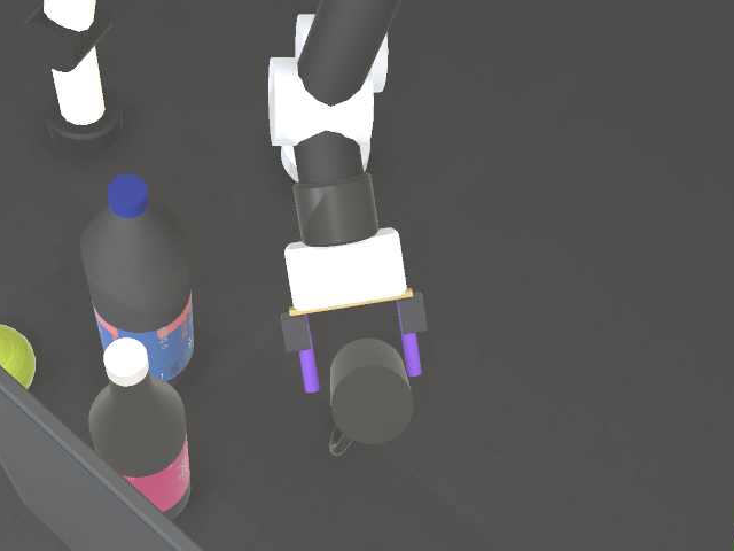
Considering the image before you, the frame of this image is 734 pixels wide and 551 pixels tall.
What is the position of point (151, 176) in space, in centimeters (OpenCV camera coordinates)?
(-24.9, -11.5, 112.9)

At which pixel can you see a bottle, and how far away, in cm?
(142,428), 75.0 cm

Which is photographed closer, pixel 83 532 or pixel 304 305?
pixel 83 532

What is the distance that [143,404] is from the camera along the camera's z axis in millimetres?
735

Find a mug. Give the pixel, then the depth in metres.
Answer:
(368,394), 0.899 metres

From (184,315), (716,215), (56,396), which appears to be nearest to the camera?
(184,315)

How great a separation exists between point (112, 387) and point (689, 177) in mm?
820

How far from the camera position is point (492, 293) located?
3.643 feet

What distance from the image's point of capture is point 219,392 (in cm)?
100.8

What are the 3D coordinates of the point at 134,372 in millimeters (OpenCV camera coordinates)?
(-163, 68, 685)

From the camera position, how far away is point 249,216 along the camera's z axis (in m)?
1.12

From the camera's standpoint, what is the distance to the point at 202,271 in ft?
3.53

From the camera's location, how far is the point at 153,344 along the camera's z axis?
0.89 meters

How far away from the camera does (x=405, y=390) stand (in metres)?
0.90

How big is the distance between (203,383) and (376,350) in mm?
195

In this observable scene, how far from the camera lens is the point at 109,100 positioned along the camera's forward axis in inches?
44.57

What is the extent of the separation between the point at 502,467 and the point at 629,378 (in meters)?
0.19

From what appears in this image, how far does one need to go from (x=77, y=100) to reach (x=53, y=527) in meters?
0.48

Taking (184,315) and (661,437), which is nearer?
(184,315)
